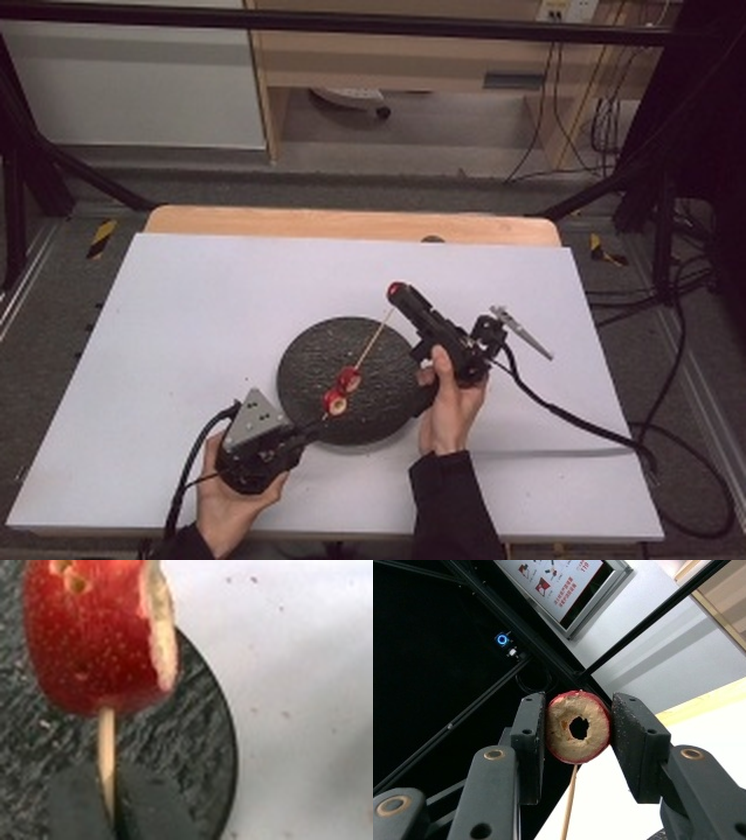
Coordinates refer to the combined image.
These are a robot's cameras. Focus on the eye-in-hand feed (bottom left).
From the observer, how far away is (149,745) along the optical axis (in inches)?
8.25

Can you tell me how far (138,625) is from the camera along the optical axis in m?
0.091

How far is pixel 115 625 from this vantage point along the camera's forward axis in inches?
3.55

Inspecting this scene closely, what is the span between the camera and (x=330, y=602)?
1.172ft

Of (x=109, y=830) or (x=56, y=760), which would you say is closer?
(x=109, y=830)

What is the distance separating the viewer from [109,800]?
9.8 cm

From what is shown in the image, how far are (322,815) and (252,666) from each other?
0.083 m

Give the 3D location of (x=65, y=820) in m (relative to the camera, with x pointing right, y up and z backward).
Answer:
(-0.017, -0.017, -0.087)

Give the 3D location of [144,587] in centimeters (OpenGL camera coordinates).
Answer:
(-0.6, 1.5, -9.2)

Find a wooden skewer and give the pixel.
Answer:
(103, 745)

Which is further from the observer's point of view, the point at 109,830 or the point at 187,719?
the point at 187,719

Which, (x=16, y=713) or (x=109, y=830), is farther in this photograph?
(x=16, y=713)

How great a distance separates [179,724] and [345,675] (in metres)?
0.115

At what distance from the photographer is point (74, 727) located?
21.2 cm

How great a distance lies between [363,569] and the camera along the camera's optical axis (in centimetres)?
39.8

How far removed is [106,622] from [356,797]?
175mm

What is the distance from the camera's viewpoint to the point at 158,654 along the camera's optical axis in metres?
0.093

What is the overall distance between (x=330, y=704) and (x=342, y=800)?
5.7 centimetres
